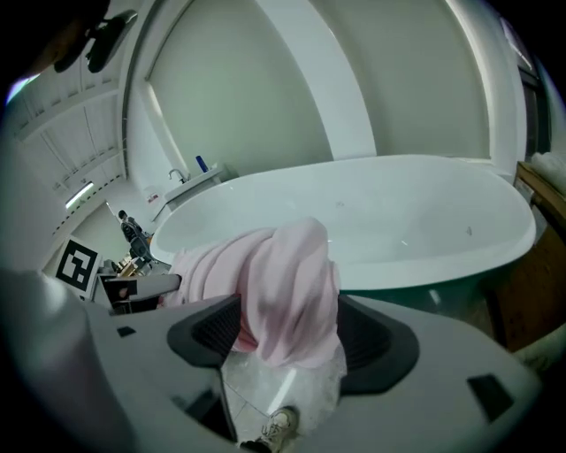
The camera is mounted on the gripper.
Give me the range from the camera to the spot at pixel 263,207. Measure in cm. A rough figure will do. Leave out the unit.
83
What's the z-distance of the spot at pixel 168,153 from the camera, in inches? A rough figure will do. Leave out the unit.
44
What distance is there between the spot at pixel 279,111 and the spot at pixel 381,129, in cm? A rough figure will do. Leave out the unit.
59
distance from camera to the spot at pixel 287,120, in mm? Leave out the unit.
662
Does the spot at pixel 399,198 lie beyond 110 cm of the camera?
no
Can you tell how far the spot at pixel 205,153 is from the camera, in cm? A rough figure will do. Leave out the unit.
107
